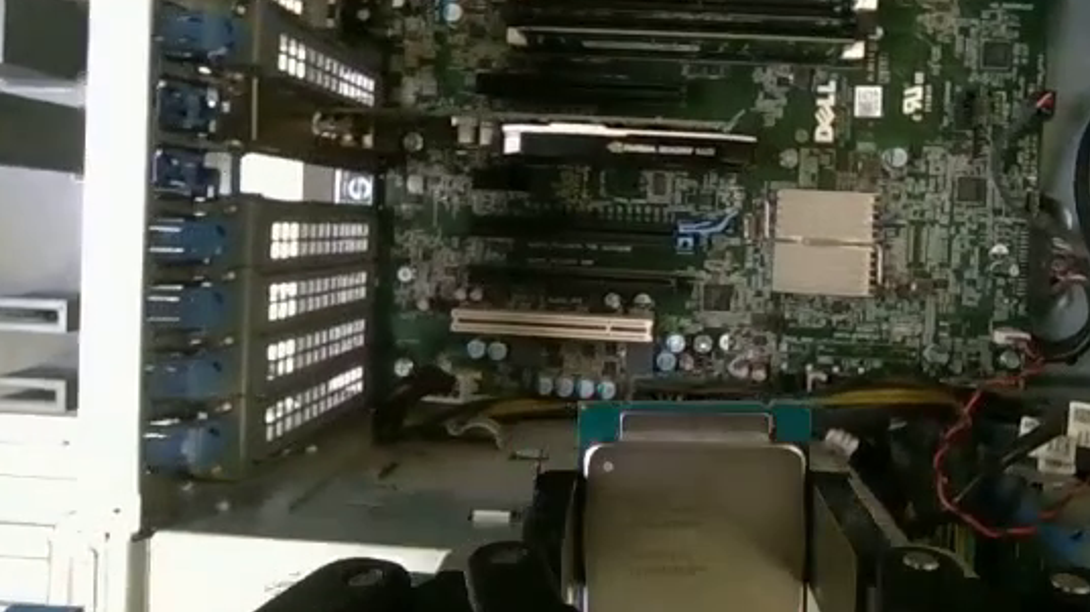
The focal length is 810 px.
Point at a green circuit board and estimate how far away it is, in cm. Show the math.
Position in the image: (686, 27)
Opposite edges: (399, 78), (1044, 78)
Apparent size = 1044 - 399 = 645 px
Physical size ≈ 28.0 cm
Distance from the camera = focal length · physical size / apparent size = 810 · 28.0 / 645 = 35.2 cm
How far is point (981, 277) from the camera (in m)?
0.347
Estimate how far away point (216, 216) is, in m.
0.244
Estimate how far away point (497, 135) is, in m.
0.298
